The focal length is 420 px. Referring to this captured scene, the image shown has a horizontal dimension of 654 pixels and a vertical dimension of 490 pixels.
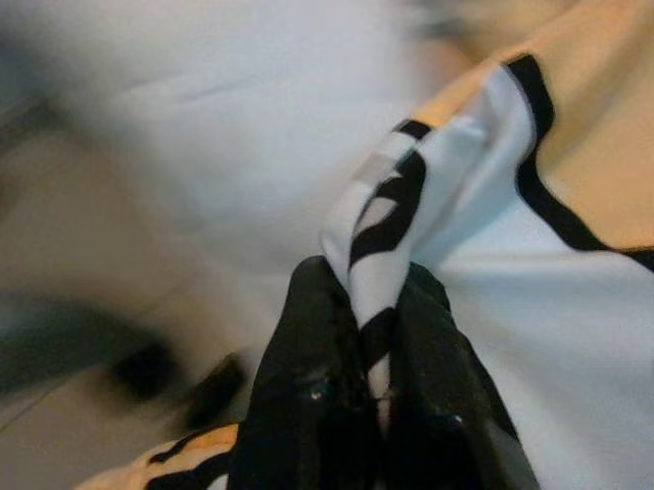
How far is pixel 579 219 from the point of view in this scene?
0.102 m

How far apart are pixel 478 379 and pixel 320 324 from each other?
0.024 meters

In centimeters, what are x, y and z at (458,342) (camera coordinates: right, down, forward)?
(2.0, 1.5, 6.2)

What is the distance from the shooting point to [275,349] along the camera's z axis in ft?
0.206

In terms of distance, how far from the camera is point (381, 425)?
0.062 m

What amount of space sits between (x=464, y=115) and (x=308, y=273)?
0.175 feet

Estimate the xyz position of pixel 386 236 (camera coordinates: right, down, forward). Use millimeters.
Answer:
(11, -1, 73)

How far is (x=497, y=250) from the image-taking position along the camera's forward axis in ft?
0.333

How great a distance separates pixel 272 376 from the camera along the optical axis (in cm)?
6.0

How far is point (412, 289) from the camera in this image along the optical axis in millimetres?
69

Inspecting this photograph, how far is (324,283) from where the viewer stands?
0.071 m

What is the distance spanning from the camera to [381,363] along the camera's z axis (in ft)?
0.211

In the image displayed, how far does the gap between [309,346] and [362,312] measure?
0.038 feet

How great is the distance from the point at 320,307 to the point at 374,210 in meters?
0.021

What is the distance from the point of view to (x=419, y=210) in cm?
8.4

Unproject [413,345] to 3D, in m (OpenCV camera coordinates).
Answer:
(0.013, 0.015, 0.061)
